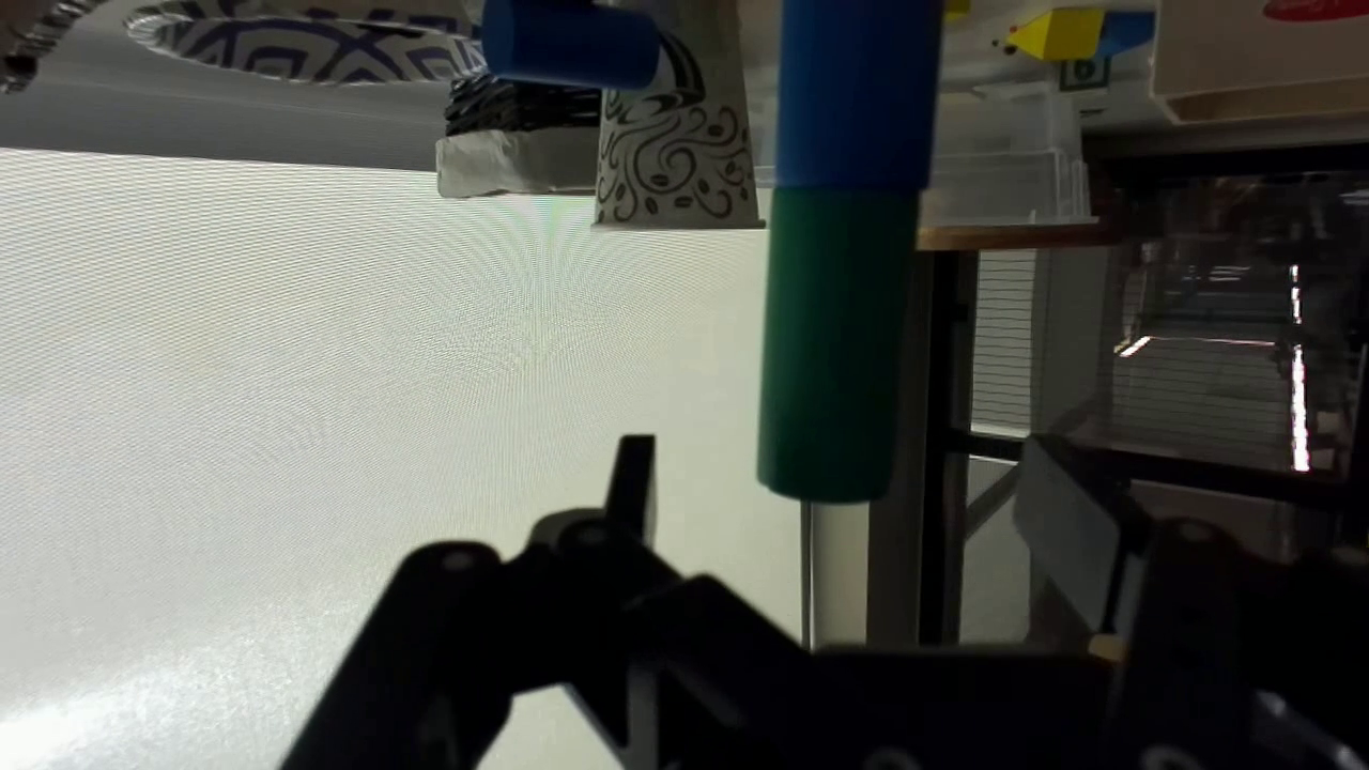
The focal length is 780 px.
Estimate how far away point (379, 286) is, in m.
0.684
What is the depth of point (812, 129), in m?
0.138
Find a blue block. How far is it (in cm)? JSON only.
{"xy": [558, 41], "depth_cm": 28.1}
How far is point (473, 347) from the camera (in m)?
0.764
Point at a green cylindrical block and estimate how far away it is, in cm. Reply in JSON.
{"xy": [843, 233], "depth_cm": 14.2}
